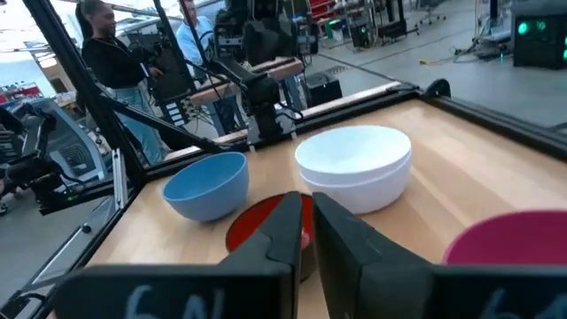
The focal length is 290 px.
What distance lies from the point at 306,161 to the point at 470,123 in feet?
1.06

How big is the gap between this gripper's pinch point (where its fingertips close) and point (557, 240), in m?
0.22

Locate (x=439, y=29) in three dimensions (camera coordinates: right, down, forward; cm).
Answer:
(272.1, -221.1, 490.3)

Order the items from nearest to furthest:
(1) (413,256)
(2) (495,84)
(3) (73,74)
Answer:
(1) (413,256), (3) (73,74), (2) (495,84)

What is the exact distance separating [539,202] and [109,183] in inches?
34.22

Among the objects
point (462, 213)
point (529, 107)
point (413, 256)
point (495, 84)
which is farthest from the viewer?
point (495, 84)

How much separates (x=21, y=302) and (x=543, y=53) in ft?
13.75

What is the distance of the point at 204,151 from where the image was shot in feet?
2.50

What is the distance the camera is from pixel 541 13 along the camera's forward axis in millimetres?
2854

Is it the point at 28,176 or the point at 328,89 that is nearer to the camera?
the point at 28,176

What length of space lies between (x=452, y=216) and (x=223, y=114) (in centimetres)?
205.9

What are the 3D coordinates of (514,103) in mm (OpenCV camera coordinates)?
(2045, -481, 2499)

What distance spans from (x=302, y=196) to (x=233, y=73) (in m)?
0.45

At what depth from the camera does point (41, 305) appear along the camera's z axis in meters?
0.41

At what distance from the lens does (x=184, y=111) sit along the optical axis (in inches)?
85.78

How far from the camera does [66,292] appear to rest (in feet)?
0.11

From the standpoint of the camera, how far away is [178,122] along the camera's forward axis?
2.20 meters

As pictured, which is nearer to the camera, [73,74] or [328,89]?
[73,74]

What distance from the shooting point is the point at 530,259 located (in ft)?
0.71

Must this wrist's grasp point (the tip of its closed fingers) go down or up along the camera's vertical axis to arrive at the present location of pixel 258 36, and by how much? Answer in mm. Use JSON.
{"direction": "up", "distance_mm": 217}

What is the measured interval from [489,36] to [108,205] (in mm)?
4656

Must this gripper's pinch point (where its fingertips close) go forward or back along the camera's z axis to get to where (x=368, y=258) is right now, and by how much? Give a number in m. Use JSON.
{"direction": "back", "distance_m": 0.048}

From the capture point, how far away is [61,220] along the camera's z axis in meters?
2.95

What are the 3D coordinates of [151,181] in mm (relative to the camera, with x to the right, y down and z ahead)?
(-343, 61, 750)

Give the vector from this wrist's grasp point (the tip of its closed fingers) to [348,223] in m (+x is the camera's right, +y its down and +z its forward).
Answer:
(0.008, -0.001, -0.031)

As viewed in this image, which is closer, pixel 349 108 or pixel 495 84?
pixel 349 108

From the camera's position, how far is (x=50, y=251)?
238.9 centimetres
